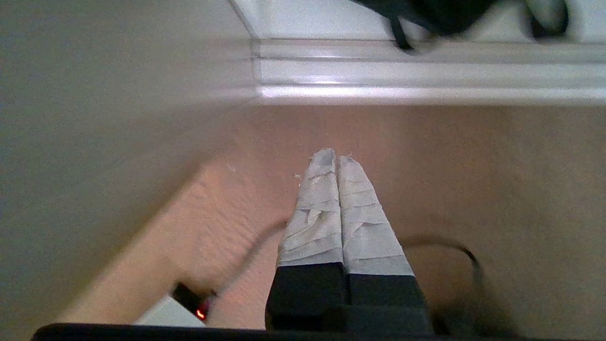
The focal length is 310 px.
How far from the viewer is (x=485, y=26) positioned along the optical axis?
52.3cm

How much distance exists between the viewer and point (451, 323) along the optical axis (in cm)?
69.9

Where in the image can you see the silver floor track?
[378, 70]

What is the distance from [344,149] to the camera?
2.006 ft

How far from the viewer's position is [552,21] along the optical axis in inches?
20.72

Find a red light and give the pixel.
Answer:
[201,314]

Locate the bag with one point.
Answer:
[435, 12]
